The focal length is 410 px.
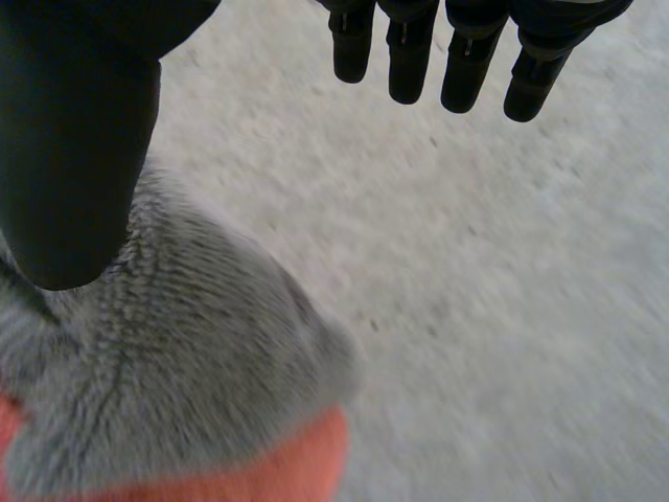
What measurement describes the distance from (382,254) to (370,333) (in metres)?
0.104

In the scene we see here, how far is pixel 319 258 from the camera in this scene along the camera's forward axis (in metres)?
0.554

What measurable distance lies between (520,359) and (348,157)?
1.134ft

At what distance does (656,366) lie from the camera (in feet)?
1.654

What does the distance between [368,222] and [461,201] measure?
5.02 inches

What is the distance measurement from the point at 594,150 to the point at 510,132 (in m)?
0.112

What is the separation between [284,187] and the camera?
572 millimetres

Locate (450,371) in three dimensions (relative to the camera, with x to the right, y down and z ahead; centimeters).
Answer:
(15.1, 15.8, 52.2)

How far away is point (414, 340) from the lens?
1.740ft

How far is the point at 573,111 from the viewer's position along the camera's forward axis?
0.559m

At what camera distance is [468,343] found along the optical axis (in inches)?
20.66

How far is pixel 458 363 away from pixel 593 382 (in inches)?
6.54

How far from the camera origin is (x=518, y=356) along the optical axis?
518mm

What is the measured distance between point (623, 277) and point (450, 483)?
1.117 feet

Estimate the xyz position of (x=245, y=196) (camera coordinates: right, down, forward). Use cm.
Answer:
(-11.9, -7.2, 57.4)

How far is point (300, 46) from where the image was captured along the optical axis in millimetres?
601

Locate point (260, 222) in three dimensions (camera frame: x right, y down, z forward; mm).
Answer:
(-96, -35, 567)

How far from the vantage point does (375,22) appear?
23.47 inches
